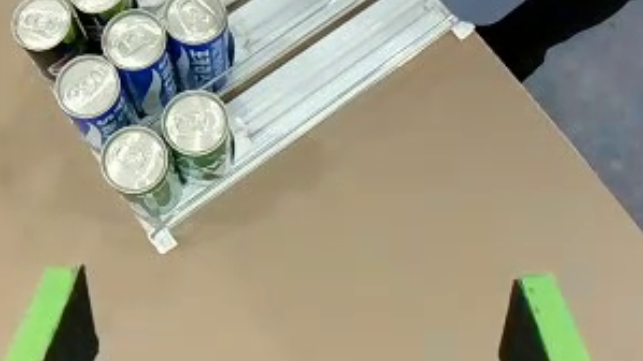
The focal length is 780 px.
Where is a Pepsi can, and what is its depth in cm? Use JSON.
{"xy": [136, 35], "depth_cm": 60.5}
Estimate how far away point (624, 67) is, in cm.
176.6
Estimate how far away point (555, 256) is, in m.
0.701
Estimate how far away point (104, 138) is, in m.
0.639
